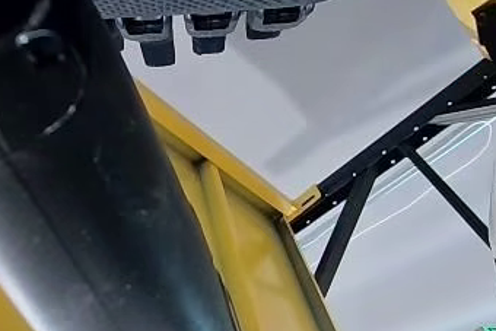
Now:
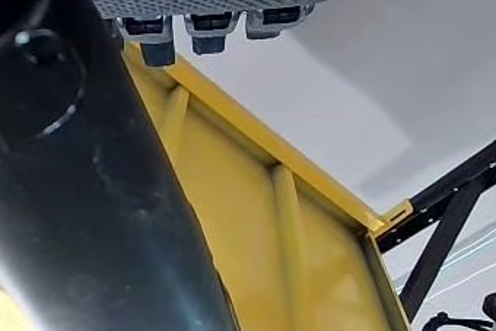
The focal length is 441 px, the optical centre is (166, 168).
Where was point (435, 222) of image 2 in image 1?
[339, 205]
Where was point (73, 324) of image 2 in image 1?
on the gripper
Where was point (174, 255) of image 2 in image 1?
on the gripper
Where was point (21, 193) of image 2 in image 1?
on the gripper
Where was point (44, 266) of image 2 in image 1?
on the gripper
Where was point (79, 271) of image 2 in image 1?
on the gripper
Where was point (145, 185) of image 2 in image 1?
on the gripper
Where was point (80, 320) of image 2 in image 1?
on the gripper
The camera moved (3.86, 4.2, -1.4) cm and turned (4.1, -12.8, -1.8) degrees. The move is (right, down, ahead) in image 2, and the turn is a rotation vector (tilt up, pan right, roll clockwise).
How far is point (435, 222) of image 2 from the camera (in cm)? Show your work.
In image 1: (339, 205)
Lens distortion: small
With the camera's turn undone = (339, 205) rotated by (-4.1, 12.8, 1.8) degrees = (466, 252)
Disparity in x = 466 - 435 = 31 px
Pixels from centre = 466 - 166 = 300 px
Depth = (focal length * move right - pixels from centre * move ahead) / disparity = (441 * 3.86 - 300 * (-1.4)) / 31 = (1702.26 - (-420)) / 31 = 2122.26 / 31 = 68.5 cm
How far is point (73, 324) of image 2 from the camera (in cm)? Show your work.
In image 1: it moves with the camera, so can't triangulate
Depth: about 6.7 cm
